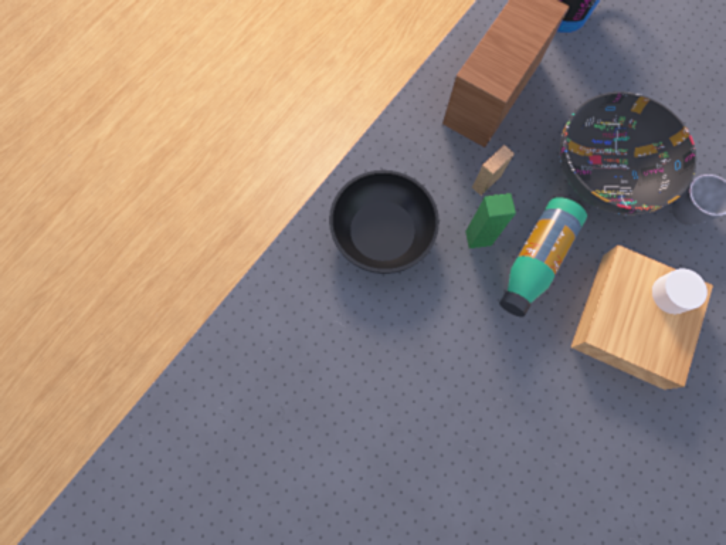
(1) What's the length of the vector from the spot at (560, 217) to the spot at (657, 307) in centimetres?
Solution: 13.5 centimetres
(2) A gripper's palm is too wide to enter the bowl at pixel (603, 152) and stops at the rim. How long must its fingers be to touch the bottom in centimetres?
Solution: 5.3 centimetres
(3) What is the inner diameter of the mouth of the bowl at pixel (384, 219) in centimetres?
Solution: 11.3 centimetres
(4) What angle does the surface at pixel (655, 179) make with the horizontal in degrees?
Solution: 39°
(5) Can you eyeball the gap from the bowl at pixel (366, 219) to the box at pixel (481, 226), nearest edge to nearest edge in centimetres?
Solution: 3.6 centimetres
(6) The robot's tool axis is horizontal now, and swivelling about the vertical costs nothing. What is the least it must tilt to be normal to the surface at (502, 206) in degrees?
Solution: 88°
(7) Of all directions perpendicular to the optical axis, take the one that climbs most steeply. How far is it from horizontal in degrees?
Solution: 17°
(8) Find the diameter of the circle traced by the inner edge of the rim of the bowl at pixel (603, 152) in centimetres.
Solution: 14.2 centimetres
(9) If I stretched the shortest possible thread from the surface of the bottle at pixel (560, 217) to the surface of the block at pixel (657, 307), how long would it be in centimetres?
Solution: 4.1 centimetres
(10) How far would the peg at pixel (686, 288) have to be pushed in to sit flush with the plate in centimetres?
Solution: 2.5 centimetres
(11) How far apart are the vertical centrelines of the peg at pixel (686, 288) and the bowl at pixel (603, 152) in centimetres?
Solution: 16.5 centimetres
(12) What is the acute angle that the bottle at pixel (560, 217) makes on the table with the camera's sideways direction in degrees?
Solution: 58°
